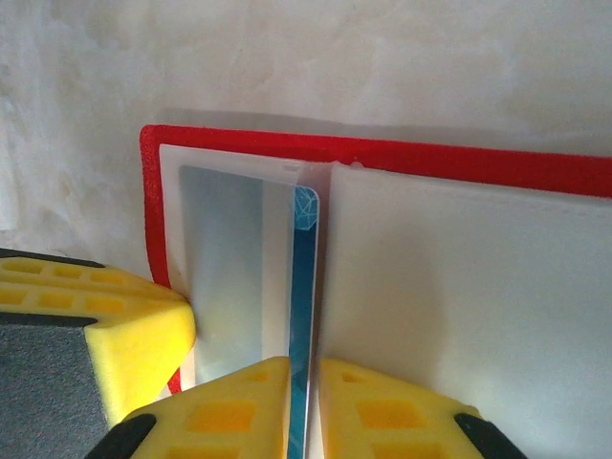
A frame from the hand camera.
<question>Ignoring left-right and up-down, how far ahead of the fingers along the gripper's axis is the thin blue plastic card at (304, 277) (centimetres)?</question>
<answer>About 0.8 centimetres.</answer>
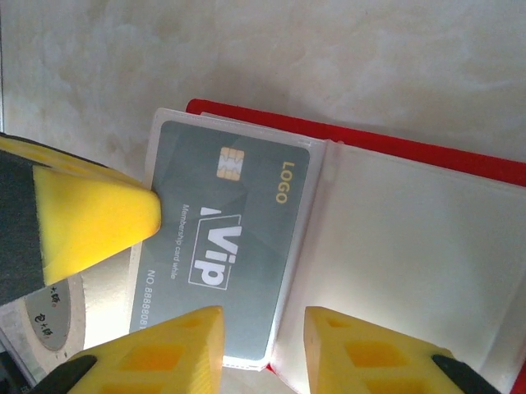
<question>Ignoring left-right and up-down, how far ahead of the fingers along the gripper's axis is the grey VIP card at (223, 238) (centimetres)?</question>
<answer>About 3.1 centimetres.</answer>
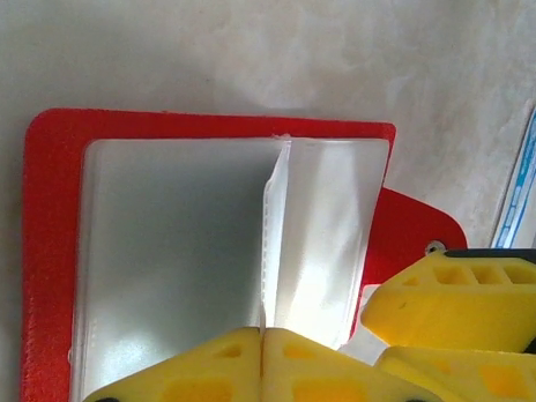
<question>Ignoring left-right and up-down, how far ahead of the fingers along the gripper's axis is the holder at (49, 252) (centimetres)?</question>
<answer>About 0.8 centimetres.</answer>
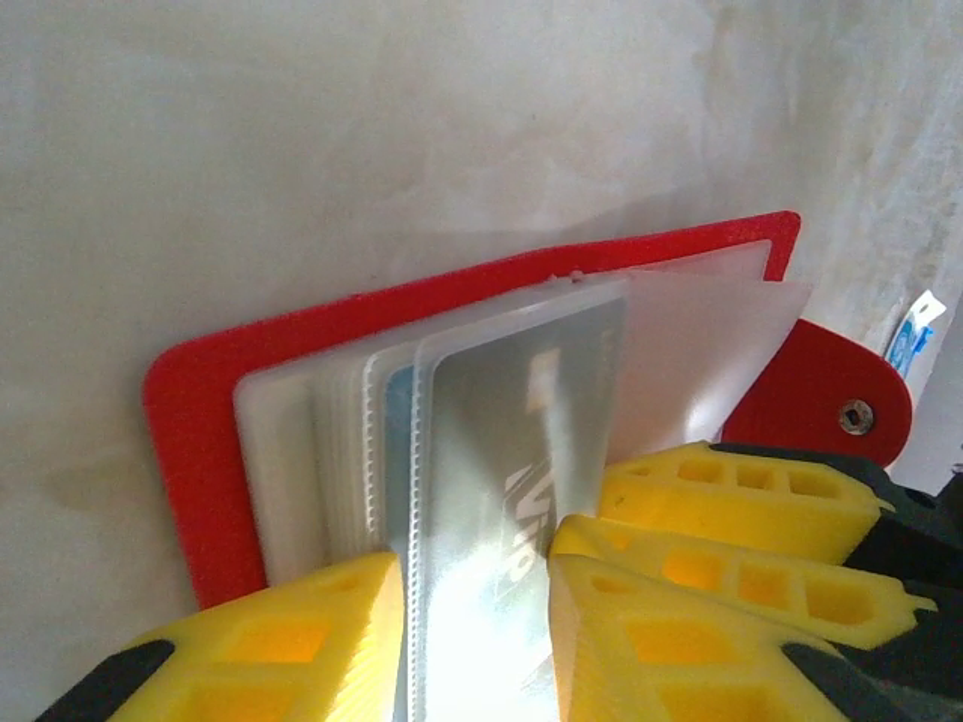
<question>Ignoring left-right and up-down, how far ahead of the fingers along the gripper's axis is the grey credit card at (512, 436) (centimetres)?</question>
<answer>About 1.7 centimetres.</answer>
